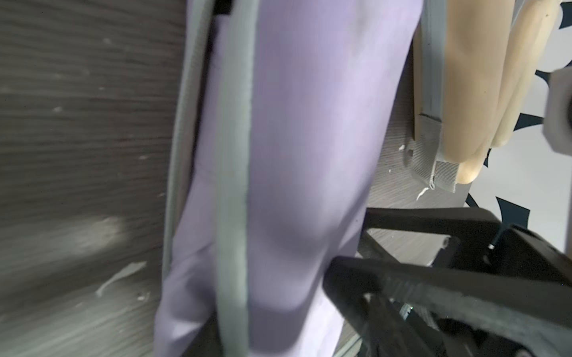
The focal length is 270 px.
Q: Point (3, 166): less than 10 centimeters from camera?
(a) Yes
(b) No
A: a
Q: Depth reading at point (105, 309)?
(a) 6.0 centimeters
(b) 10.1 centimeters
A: b
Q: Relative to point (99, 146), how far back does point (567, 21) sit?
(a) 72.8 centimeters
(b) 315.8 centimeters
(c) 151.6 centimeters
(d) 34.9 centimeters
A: d
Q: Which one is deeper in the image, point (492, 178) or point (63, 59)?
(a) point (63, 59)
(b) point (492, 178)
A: b
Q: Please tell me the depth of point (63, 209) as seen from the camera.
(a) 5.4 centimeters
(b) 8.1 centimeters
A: b
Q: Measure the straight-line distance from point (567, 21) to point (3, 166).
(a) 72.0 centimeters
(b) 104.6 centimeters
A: a
